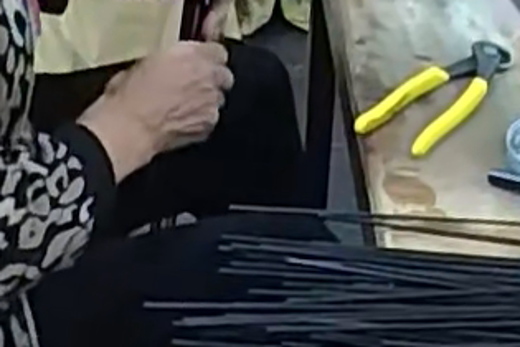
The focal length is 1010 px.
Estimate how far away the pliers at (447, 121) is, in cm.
70.4
